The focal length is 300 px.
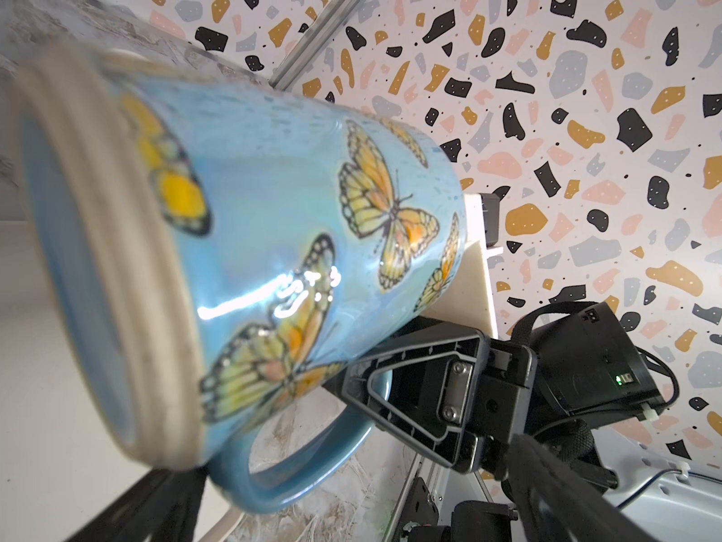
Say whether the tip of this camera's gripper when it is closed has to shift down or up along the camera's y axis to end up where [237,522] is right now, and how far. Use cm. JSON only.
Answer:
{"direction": "down", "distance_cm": 14.4}

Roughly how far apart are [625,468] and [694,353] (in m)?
0.445

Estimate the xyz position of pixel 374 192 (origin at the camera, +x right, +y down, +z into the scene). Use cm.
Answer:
(0.3, -1.8, 7.7)

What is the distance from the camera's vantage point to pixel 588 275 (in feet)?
1.766

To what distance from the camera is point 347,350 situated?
0.259 ft

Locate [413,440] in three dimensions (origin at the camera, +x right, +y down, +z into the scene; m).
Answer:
(0.024, 0.074, 0.140)

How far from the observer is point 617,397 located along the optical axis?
18.2 centimetres

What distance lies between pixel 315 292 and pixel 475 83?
1.998ft

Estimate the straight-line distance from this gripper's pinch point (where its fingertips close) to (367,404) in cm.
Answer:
3.6

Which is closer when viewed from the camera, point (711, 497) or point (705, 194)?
point (711, 497)

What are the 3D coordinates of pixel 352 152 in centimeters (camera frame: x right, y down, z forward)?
(-0.2, -2.7, 7.6)

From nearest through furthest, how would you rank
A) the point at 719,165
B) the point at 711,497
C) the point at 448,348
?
1. the point at 448,348
2. the point at 711,497
3. the point at 719,165

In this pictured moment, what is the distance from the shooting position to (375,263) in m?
0.075

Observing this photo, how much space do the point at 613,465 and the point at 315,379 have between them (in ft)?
0.953

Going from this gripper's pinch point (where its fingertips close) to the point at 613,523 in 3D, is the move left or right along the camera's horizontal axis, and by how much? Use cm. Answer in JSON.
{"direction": "right", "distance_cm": 5.1}

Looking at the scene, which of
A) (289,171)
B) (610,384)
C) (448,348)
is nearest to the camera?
(289,171)

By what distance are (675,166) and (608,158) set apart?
0.087m

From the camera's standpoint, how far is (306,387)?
0.073m

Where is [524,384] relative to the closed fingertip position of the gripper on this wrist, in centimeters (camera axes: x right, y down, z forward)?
(8.2, 0.0, 5.9)

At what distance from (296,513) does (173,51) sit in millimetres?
576

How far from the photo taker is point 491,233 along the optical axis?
180 millimetres

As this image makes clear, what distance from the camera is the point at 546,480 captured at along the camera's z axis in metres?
0.074

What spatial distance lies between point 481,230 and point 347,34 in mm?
602

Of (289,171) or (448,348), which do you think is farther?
(448,348)

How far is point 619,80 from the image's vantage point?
0.473 meters

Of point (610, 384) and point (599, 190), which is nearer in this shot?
point (610, 384)

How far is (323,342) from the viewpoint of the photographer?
2.67 inches
